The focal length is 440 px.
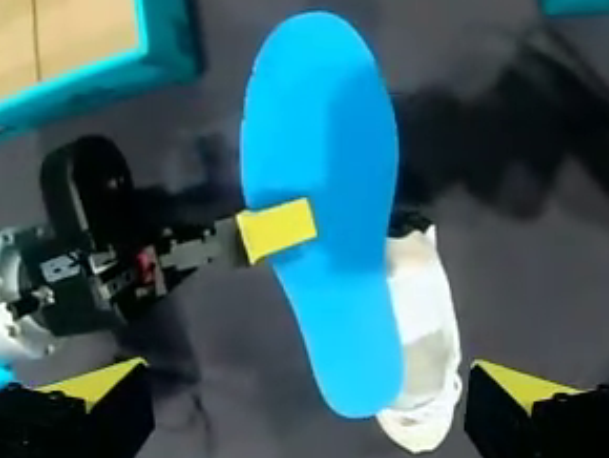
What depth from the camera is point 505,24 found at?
42.5cm

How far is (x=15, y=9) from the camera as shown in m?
0.455

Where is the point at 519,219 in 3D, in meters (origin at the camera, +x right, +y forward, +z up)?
(0.250, 0.472, 0.009)

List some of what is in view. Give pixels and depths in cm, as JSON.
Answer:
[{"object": "insole", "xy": [324, 185], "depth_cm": 24.2}]

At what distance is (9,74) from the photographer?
0.476 m

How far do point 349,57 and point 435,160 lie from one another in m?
0.264

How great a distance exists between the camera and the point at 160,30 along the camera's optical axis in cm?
35.6

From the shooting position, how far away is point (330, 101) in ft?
0.771

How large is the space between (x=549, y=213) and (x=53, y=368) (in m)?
0.713

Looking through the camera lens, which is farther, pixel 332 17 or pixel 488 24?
pixel 488 24

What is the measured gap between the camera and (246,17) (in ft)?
1.470

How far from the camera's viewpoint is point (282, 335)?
522 mm

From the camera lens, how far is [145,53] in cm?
32.8

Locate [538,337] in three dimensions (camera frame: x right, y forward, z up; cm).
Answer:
(29.8, 49.9, -14.2)

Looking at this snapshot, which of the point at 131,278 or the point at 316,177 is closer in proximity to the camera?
the point at 131,278

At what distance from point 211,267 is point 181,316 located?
0.256 ft

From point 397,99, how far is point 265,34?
6.36 inches

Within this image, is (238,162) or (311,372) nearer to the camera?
(238,162)
